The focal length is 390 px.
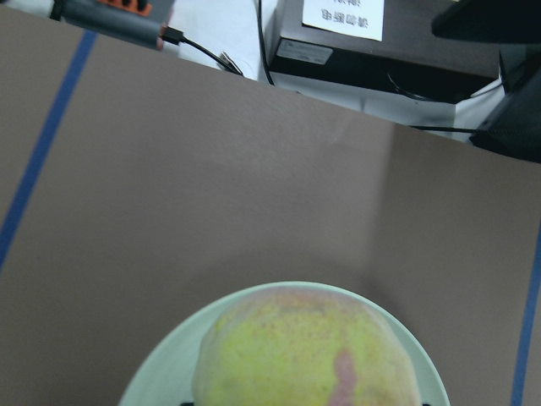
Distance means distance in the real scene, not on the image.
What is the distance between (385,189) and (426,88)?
17.0 cm

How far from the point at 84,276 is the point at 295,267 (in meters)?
0.150

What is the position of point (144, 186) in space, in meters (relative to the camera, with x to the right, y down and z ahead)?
(-0.092, -0.011, 0.287)

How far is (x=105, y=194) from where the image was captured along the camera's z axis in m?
0.281

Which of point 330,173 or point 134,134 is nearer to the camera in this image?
point 134,134

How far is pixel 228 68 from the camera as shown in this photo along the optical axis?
409 millimetres

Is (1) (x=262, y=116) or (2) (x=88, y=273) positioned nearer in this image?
(2) (x=88, y=273)

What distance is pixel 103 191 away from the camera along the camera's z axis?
11.06 inches

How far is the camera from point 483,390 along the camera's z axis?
12.12 inches

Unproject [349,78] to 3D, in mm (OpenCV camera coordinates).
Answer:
(85, -133, 420)

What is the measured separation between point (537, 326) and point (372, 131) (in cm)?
21.4

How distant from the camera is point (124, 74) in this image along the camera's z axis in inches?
11.67

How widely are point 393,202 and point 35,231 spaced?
268mm

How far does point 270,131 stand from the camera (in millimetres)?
311

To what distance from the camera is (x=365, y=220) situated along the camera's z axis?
1.026 feet

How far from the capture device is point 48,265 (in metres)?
0.268

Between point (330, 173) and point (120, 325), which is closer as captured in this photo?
point (120, 325)
